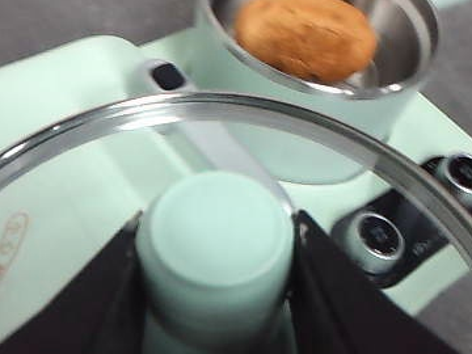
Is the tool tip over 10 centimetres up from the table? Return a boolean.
true
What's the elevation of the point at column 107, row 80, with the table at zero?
Relative to the table, the height of the point at column 107, row 80 is 8.4 centimetres.
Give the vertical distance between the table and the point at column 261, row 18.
The point at column 261, row 18 is 12.8 centimetres above the table.
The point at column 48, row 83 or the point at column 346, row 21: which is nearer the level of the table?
Of the point at column 48, row 83 and the point at column 346, row 21, the point at column 48, row 83 is lower.
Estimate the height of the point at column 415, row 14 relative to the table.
Measured up from the table, the point at column 415, row 14 is at 12.5 centimetres.
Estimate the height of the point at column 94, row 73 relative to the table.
The point at column 94, row 73 is 8.4 centimetres above the table.
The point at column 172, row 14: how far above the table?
Measured up from the table, the point at column 172, row 14 is at 0.0 centimetres.
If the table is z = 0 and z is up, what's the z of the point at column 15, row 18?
Relative to the table, the height of the point at column 15, row 18 is 0.0 centimetres.
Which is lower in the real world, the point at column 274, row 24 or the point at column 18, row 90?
Of the point at column 274, row 24 and the point at column 18, row 90, the point at column 18, row 90 is lower.
